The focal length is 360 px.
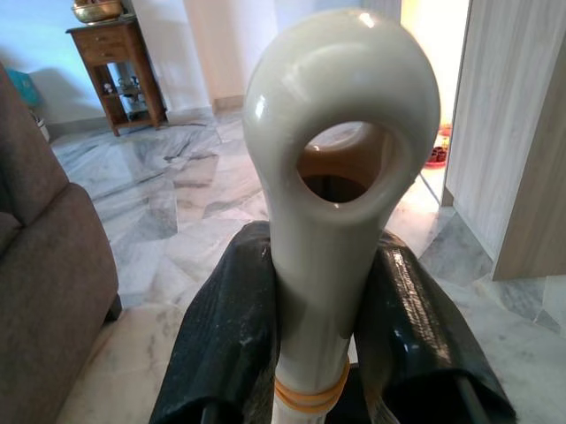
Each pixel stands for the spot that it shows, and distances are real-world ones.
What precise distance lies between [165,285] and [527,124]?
3.685 ft

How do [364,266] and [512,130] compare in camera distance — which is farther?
[512,130]

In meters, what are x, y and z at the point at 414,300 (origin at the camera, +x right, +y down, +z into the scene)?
(0.022, 0.016, 0.063)

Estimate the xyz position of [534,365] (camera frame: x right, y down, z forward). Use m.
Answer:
(0.572, 0.360, 0.831)

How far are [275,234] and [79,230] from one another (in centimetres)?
97.2

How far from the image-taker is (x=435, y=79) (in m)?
0.06

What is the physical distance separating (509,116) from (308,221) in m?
1.00

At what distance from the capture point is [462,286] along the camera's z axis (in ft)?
3.39

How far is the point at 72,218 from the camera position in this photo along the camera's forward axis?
0.88m

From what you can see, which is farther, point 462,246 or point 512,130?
point 462,246

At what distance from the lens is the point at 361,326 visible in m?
0.08

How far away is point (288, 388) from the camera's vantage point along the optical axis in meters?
0.10

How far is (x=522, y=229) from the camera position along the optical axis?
922 millimetres

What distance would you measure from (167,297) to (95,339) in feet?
0.79

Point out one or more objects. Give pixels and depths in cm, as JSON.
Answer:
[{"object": "broom handle", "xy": [341, 150], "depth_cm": 6.5}]

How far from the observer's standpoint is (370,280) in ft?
0.24

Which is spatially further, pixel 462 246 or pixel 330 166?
pixel 462 246

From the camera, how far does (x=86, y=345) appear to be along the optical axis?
914 millimetres
